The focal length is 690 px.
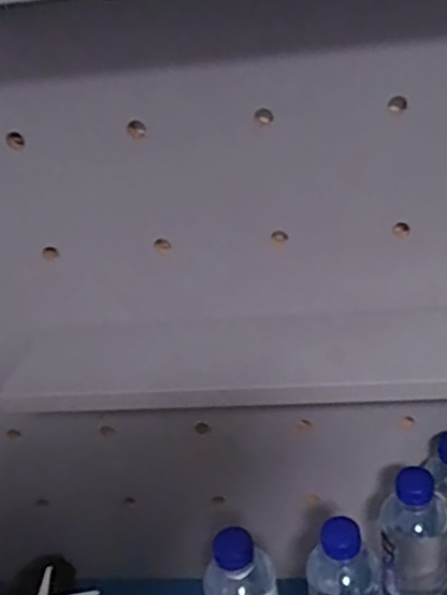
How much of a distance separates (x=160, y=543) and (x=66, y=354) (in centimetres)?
25.7

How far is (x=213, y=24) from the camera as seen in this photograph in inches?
19.97

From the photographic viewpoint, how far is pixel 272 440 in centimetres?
68.5

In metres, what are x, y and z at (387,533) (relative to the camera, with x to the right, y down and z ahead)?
(0.151, 0.218, 0.617)

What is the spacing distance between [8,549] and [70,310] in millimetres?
334

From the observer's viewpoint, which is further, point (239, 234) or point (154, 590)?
point (154, 590)

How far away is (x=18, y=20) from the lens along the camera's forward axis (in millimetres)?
482

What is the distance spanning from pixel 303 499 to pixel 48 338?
31.5 cm

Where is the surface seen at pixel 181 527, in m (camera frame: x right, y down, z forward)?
(-0.048, 0.262, 0.778)

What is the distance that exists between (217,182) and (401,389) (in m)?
0.241

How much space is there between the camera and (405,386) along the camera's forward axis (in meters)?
0.516

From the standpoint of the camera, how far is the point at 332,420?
0.662 metres

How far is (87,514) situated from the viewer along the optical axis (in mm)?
804

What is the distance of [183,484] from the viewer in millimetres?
749

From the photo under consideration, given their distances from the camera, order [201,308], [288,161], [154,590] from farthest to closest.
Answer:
[154,590]
[201,308]
[288,161]

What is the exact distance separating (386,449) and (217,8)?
0.433m

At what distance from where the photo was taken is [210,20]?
0.506 metres

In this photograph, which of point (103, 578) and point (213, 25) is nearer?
point (213, 25)

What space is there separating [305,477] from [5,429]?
1.052 feet

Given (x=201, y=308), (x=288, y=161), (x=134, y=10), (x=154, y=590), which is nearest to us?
(x=134, y=10)

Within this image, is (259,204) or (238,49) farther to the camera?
(259,204)

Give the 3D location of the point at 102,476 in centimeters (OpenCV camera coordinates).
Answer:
(-13.3, 20.0, 77.2)

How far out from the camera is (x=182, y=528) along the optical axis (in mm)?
778
